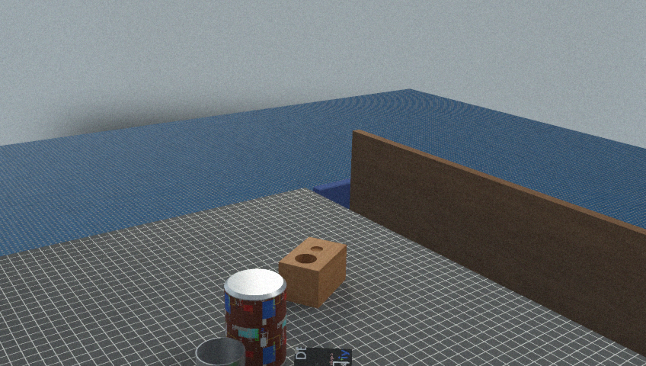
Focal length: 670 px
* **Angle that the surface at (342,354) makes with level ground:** 29 deg
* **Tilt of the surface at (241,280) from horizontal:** 0 deg
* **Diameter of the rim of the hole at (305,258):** 1.3 inches
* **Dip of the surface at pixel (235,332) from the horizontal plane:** 90 deg
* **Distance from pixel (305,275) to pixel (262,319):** 7.2 inches
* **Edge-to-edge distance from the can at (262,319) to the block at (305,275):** 4.4 inches
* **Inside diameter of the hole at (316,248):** 0.8 inches
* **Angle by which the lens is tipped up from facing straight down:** 71 deg
